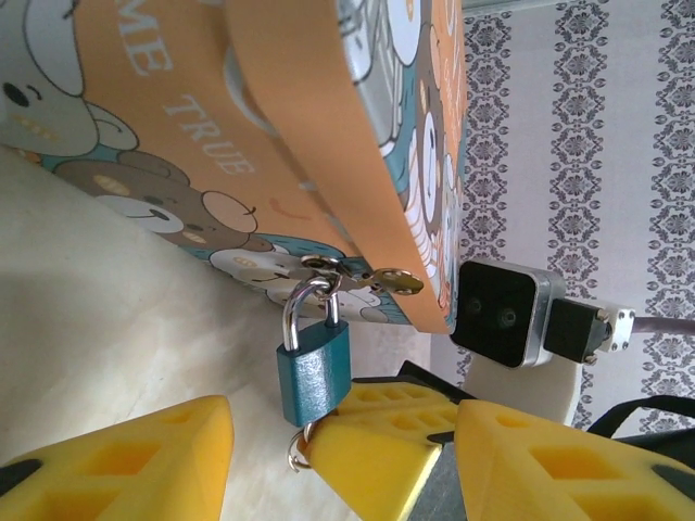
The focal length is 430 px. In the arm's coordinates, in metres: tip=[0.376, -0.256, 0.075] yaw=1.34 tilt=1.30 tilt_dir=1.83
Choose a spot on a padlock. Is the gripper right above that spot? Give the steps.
Padlock: at (312, 353)
Where the gripper would land: (132, 394)
Gap right in the picture ≈ 0.022 m
Gap up in the picture ≈ 0.009 m
Picture right, in the arm's axes = (cos(yaw), sin(yaw)) = (cos(1.34), sin(1.34)) = (0.229, 0.973)
Picture up, in the arm's axes = (-sin(yaw), cos(yaw)) = (-0.973, 0.229)
Move = gap right · picture right + gap up · picture up = 0.022 · (0.229, 0.973) + 0.009 · (-0.973, 0.229) = (-0.004, 0.023) m
Target = tip + move = (0.376, -0.256) + (-0.004, 0.023) = (0.372, -0.233) m
Distance to move = √((-0.004)² + 0.023²) = 0.023 m
Lined up (within 0.02 m)? 0.023 ≥ 0.02, so no
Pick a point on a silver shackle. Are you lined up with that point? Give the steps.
Silver shackle: at (317, 284)
Where the gripper would land: (132, 394)
Gap right in the picture ≈ 0.025 m
Gap up in the picture ≈ 0.029 m
Picture right, in the arm's axes = (cos(yaw), sin(yaw)) = (cos(1.34), sin(1.34)) = (0.229, 0.973)
Picture up, in the arm's axes = (-sin(yaw), cos(yaw)) = (-0.973, 0.229)
Move = gap right · picture right + gap up · picture up = 0.025 · (0.229, 0.973) + 0.029 · (-0.973, 0.229) = (-0.022, 0.031) m
Target = tip + move = (0.376, -0.256) + (-0.022, 0.031) = (0.354, -0.225) m
Distance to move = √((-0.022)² + 0.031²) = 0.038 m
Lined up (within 0.02 m)? 0.038 ≥ 0.02, so no
